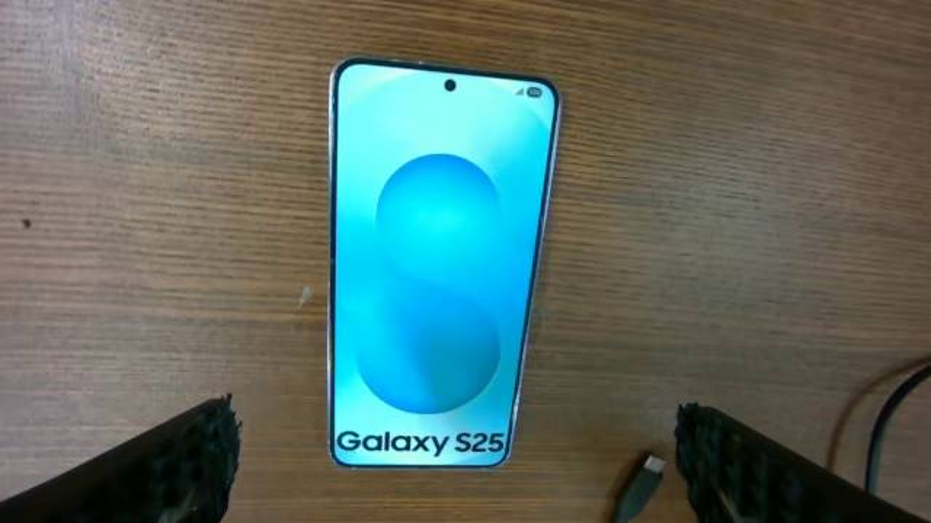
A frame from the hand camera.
Estimate the phone at x=444, y=130's real width, not how big it looks in the image. Roughly is fine. Answer: roughly 7 cm
